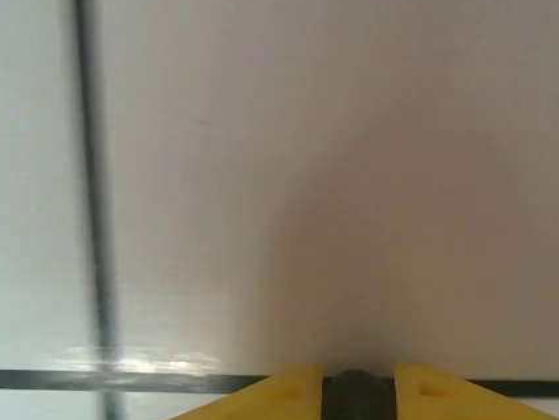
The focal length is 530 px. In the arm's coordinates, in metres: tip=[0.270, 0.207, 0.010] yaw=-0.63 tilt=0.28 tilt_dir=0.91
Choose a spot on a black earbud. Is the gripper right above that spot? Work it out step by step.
Black earbud: pixel (351, 412)
Going straight down, the gripper lands at: (359, 392)
Error right in the picture: about -0.001 m
Error up in the picture: about 0.000 m
Picture right, in the arm's axes = (cos(yaw), sin(yaw)) = (cos(-0.63), sin(-0.63)) = (0.808, -0.589)
Picture up, in the arm's axes = (-sin(yaw), cos(yaw)) = (0.589, 0.808)
Move = error right * picture right + error up * picture up = -0.001 * (0.808, -0.589) + 0.000 * (0.589, 0.808) = (-0.001, 0.001) m
Goal = tip + move = (0.270, 0.207) + (-0.001, 0.001) = (0.269, 0.208) m
Distance to move = sqrt((-0.001)^2 + 0.001^2) = 0.001 m
Lined up (within 0.02 m)? 0.001 < 0.02, so yes
